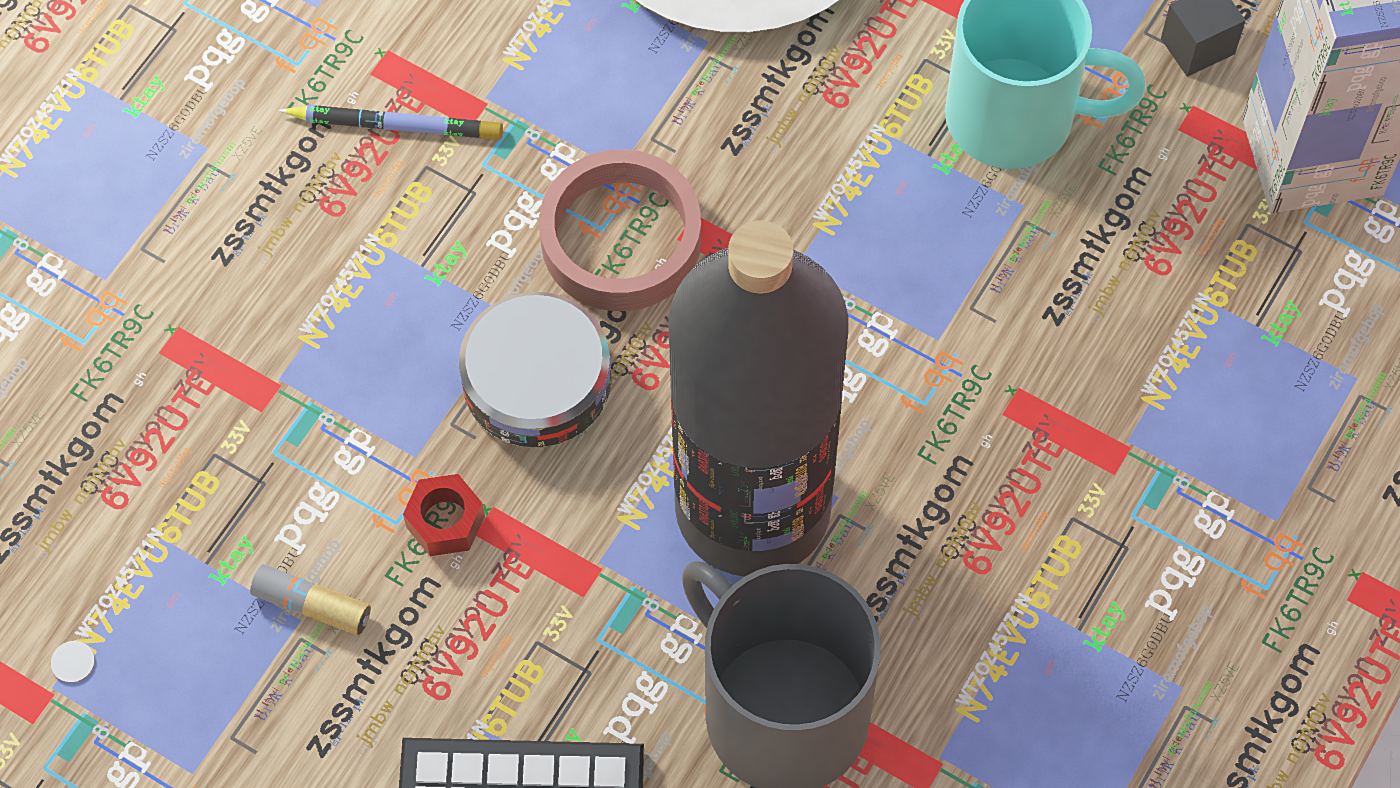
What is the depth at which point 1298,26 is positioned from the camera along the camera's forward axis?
156.7cm

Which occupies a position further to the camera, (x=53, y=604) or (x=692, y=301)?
(x=53, y=604)

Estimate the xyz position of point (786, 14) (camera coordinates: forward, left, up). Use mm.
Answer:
(1723, -52, 228)

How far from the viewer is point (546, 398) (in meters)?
1.599

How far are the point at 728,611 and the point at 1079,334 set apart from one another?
0.301m

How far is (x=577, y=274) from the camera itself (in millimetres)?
1643

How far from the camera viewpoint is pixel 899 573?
1592mm

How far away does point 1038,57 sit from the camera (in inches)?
67.47

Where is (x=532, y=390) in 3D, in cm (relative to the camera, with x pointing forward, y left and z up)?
(160.1, 9.4, 0.2)

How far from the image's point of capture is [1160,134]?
5.600 feet

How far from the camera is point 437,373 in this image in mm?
1645

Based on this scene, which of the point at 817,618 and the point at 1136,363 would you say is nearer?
the point at 817,618

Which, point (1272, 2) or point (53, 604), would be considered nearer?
point (53, 604)

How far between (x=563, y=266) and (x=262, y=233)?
183 mm

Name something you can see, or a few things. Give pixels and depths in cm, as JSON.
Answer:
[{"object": "mug", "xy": [1026, 52], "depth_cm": 171.5}, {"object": "nut", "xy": [437, 494], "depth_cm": 160.0}]

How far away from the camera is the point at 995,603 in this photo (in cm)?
158.5

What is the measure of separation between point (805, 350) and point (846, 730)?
0.220 m

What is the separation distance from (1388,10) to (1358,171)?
0.160 m
